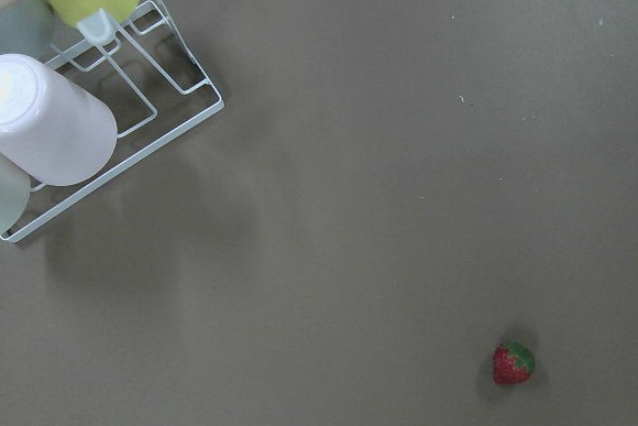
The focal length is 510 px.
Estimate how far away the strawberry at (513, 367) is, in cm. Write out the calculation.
Actual size ≈ 3.2 cm
Edges: (512, 341), (514, 383)
Apparent size = √((514 − 512)² + (383 − 341)²) = 42 px
Depth = focal length × actual size ÷ apparent size = 510 × 3.2 ÷ 42 = 38.9 cm
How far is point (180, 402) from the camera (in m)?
0.421
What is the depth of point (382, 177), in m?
0.467
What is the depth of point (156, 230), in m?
0.456
